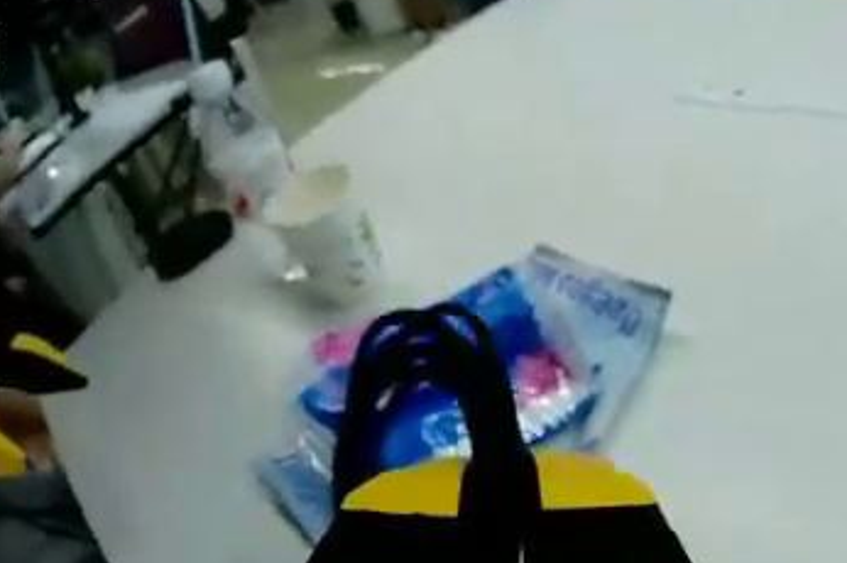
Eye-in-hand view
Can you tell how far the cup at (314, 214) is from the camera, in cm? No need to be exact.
Roughly 31 centimetres from the viewpoint.

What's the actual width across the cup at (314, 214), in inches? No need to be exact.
Looks like 2 inches.

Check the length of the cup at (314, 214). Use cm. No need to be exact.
Somewhere around 9 centimetres.

